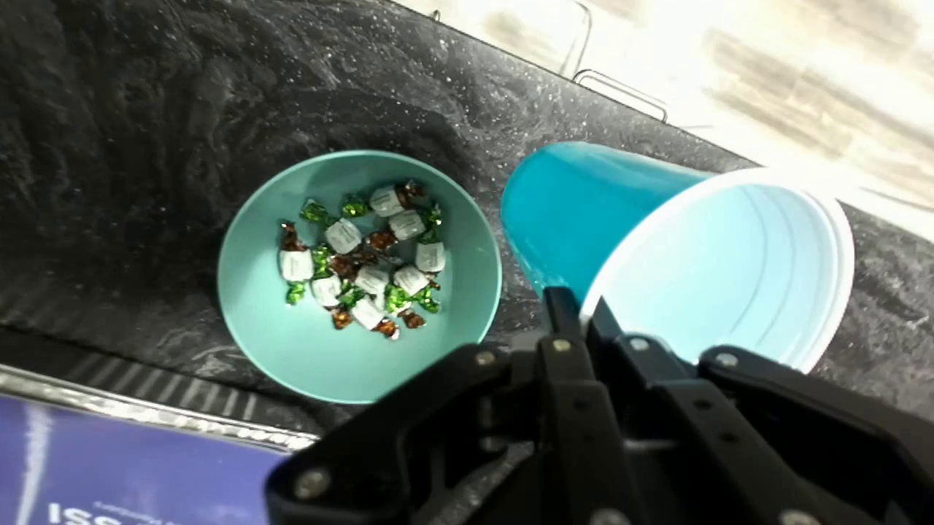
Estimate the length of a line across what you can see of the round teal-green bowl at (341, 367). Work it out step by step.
Real size ~ 17.3 cm
Edge pixels: (234, 339), (474, 203)
Size in pixels = sqrt((474 - 234)**2 + (339 - 203)**2) = 276 px
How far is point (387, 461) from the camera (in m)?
0.090
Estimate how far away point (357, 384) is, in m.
0.369
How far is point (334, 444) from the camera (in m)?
0.093
